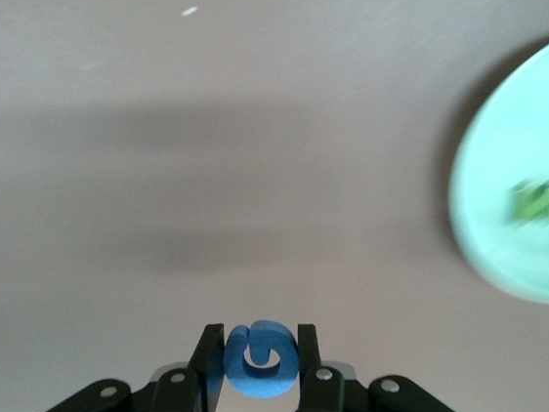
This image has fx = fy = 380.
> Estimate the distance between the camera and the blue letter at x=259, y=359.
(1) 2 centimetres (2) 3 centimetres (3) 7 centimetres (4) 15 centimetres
4
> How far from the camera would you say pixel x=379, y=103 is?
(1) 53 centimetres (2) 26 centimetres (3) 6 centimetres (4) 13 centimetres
2
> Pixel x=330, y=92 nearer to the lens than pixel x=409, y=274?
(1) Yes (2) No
1
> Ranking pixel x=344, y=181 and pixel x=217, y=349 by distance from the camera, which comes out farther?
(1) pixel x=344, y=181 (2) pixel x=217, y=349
1
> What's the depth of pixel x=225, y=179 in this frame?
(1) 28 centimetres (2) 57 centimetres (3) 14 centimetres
1
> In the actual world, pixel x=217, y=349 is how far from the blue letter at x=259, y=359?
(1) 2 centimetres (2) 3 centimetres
1
